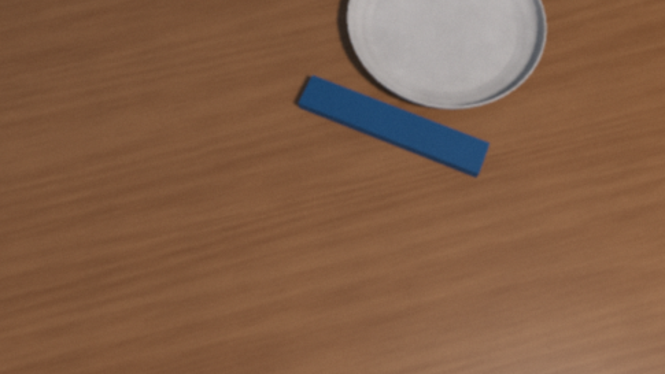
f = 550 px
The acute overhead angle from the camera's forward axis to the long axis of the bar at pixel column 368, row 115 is 65 deg.
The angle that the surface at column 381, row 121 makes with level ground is 0 deg.
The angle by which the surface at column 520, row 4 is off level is 20 deg.
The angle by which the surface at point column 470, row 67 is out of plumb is 90 deg.
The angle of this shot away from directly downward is 17 deg.
